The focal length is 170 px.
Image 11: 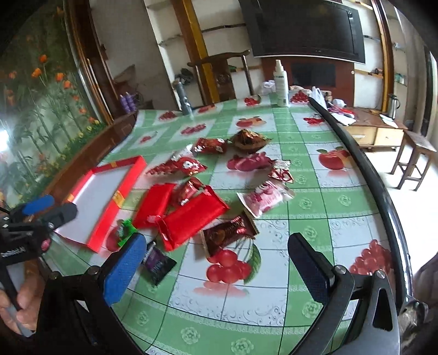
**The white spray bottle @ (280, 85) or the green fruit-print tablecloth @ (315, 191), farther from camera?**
The white spray bottle

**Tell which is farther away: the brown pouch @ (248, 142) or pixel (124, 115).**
Pixel (124, 115)

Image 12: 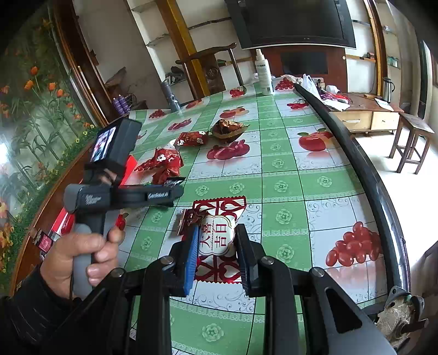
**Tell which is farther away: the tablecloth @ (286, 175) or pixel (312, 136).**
Pixel (312, 136)

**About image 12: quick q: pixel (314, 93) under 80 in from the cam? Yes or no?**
Yes

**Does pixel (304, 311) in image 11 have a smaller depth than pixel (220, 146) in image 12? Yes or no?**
Yes

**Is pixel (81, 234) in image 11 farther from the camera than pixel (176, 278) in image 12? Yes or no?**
Yes

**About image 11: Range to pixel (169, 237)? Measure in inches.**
8.8 in

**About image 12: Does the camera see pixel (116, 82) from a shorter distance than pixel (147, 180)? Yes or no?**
No

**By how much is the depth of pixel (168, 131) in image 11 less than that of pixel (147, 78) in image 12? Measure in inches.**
34.3 in

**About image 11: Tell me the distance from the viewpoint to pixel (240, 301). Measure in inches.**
5.9 in

